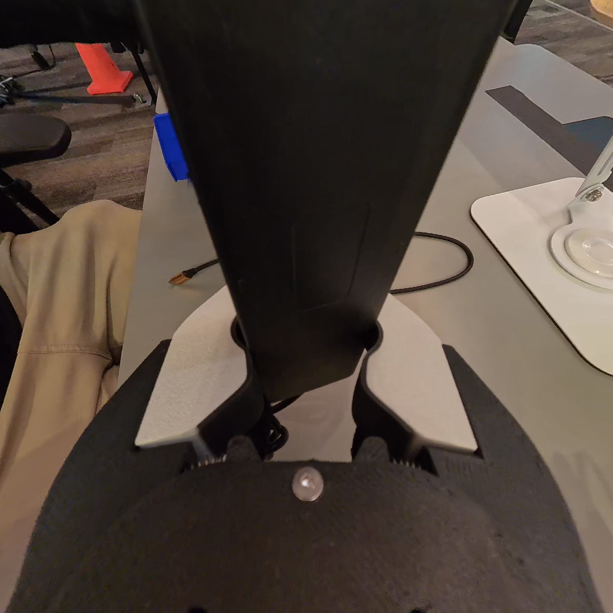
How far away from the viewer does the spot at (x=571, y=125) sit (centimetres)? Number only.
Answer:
37.8
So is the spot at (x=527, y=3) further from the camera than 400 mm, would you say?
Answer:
Yes.
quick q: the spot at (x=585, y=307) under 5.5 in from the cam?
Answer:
No.
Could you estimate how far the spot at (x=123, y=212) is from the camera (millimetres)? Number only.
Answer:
376
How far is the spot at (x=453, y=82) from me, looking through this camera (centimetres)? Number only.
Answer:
4.1
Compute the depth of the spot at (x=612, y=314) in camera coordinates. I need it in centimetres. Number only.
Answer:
23.6
